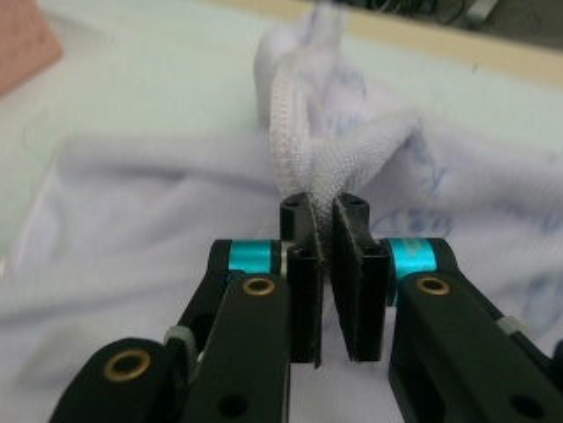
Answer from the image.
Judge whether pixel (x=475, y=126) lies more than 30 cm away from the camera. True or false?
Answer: false
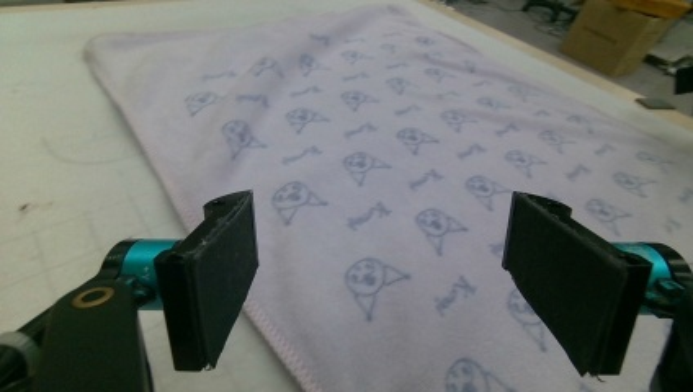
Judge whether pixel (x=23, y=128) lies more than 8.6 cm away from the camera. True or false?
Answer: true
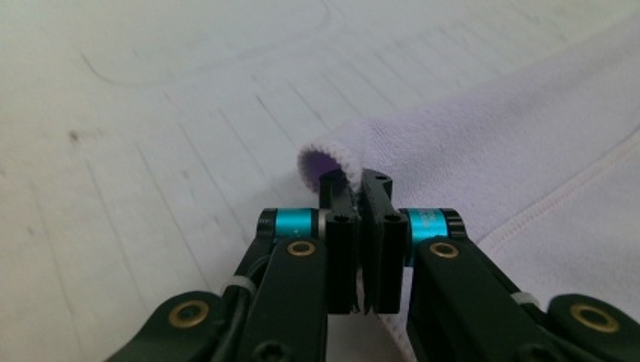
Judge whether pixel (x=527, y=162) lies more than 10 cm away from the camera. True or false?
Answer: true
